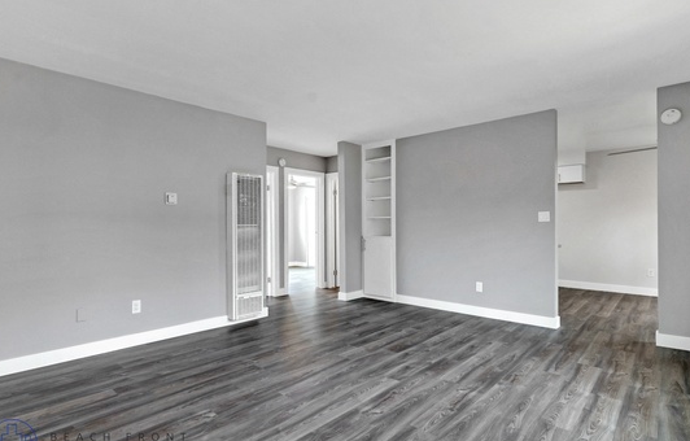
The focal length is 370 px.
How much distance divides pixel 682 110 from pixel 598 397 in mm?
2774

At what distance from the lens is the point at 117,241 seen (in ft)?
11.2

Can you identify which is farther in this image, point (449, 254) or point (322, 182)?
point (322, 182)

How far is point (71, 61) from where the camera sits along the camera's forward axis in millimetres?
2940

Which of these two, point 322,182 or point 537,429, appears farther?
point 322,182

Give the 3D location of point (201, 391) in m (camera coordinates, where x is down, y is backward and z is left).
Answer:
(1.19, -2.56, 1.00)

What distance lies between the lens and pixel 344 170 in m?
5.77

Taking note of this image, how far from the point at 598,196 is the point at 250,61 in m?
6.33

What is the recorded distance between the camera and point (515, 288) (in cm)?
444

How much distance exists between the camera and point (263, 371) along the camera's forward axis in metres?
2.89

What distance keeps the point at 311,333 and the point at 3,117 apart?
3214mm

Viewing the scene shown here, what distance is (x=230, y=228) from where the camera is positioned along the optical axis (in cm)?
419

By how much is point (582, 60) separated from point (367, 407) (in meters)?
3.07

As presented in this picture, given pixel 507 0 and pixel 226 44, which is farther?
pixel 226 44

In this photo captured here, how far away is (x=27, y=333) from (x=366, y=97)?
11.8 feet

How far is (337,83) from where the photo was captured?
11.3 feet

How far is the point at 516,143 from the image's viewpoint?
4463mm

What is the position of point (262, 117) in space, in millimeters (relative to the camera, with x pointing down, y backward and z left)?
(-1233, -4473, 992)

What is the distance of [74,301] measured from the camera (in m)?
3.14

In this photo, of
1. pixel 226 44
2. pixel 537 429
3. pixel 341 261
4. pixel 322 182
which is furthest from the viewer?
pixel 322 182

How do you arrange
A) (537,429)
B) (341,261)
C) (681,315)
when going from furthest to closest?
(341,261)
(681,315)
(537,429)

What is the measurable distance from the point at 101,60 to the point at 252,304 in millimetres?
2800

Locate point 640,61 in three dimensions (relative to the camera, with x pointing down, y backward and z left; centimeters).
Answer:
(-126, -301, -234)
